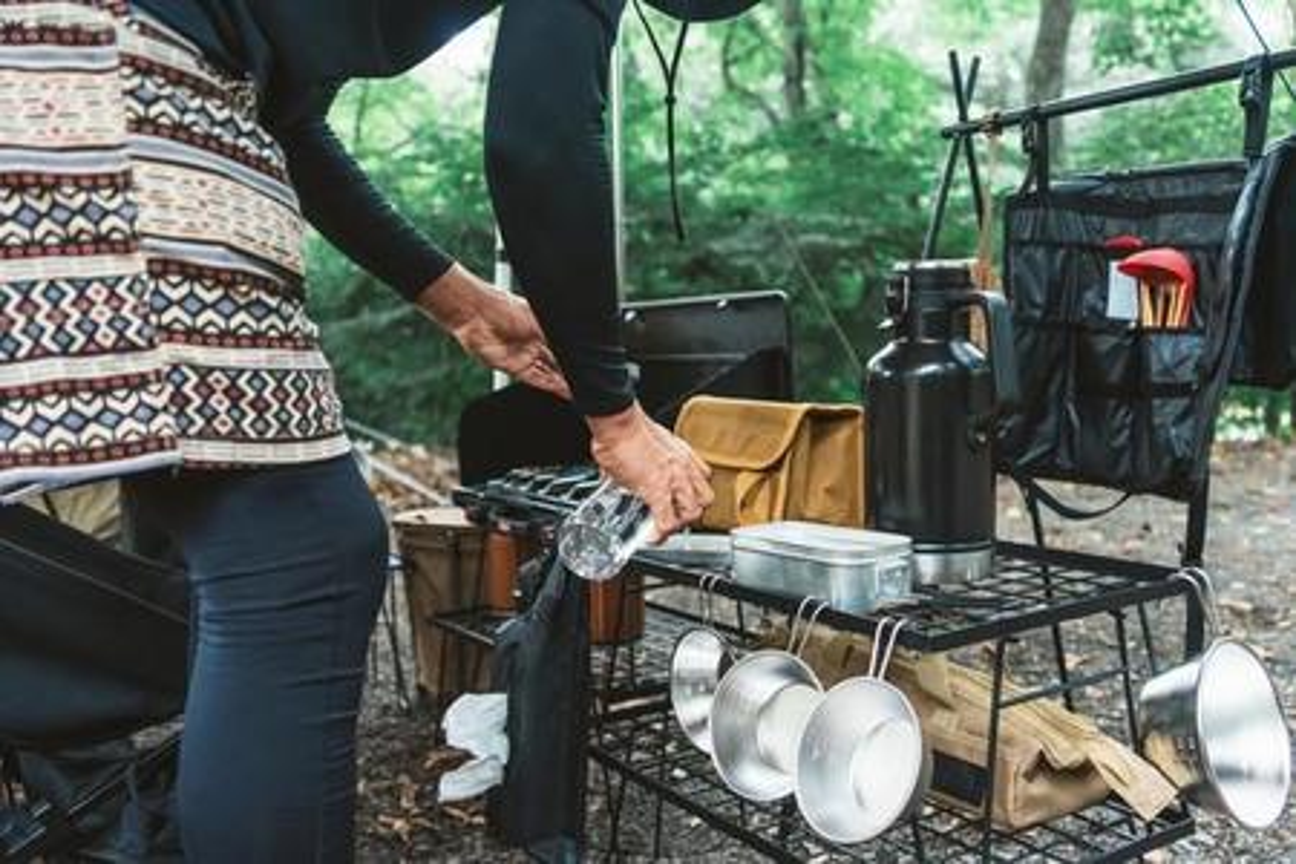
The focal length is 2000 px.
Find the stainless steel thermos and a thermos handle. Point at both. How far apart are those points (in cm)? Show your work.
Stainless steel thermos: at (940, 419), depth ~ 176.3 cm
Thermos handle: at (1000, 349), depth ~ 175.3 cm
Offset in the image plane ~ 7.9 cm
Depth offset = 176.3 - 175.3 = 1.0 cm
Distance = sqrt(offset in the image plane**2 + depth offset**2) = sqrt(7.9**2 + 1.0**2) = 8.0 cm
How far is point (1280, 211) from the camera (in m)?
2.04
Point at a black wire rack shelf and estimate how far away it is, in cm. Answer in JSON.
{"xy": [974, 606], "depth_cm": 167.2}
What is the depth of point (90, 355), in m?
1.26
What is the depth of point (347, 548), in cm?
132.4
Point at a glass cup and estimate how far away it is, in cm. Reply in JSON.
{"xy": [603, 534], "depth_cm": 170.7}
